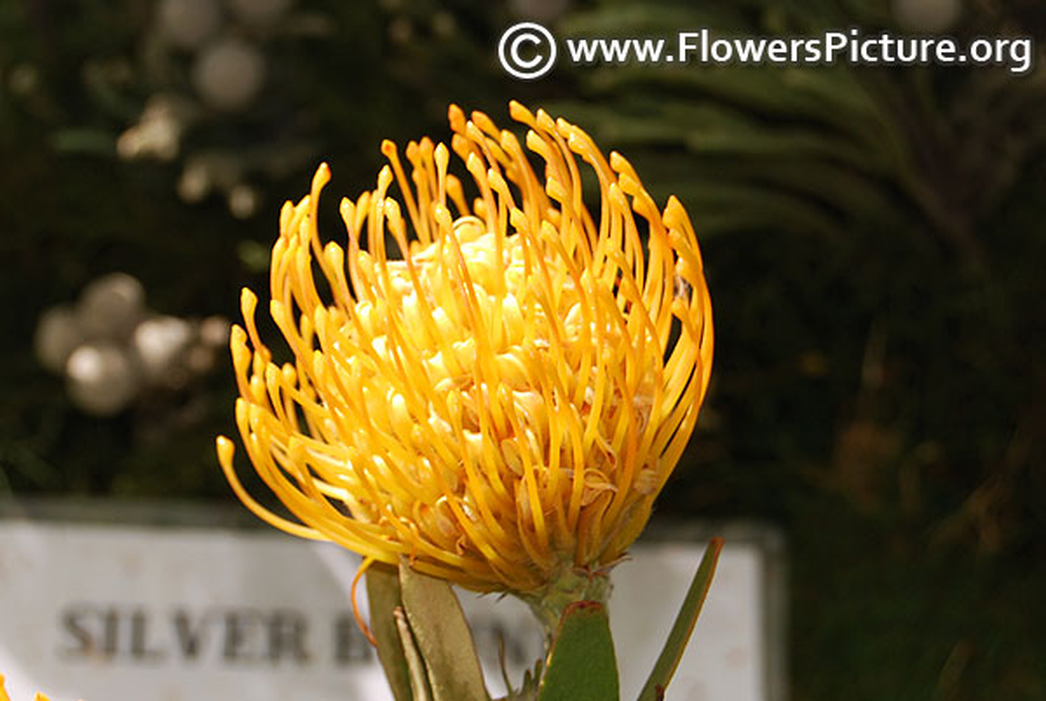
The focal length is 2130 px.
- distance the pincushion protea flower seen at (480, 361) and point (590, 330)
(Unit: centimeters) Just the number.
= 2.0
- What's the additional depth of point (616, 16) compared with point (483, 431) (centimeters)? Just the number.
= 16.5
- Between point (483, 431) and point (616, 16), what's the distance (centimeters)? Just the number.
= 19.3
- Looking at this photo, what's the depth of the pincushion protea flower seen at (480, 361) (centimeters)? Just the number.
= 36.1
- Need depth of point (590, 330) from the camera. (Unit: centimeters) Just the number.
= 36.3
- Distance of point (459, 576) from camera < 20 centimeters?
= nope
